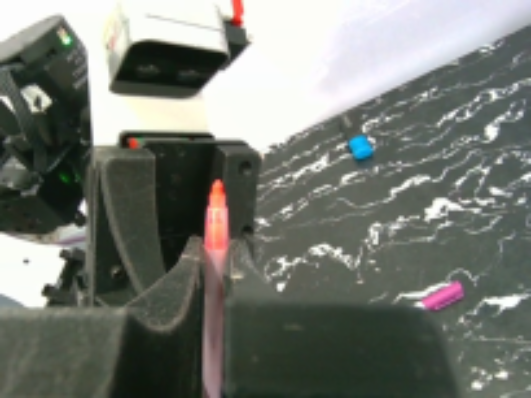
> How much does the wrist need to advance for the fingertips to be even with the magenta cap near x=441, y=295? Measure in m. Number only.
0.071
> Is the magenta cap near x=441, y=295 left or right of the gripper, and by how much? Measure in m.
right by 0.210
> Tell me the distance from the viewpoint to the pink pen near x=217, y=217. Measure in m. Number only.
0.134
